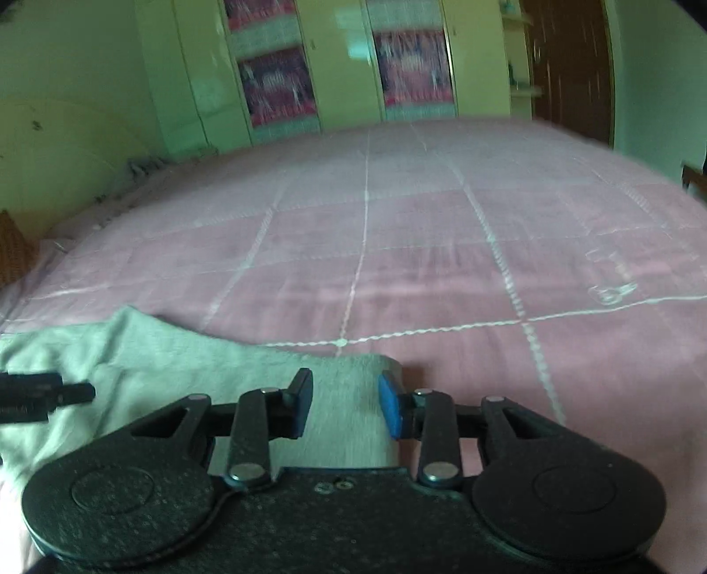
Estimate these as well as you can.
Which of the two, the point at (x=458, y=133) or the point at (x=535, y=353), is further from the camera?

point at (x=458, y=133)

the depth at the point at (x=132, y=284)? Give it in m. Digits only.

0.438

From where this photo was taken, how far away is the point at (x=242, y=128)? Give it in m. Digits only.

1.633

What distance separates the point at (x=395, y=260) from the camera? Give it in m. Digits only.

0.350

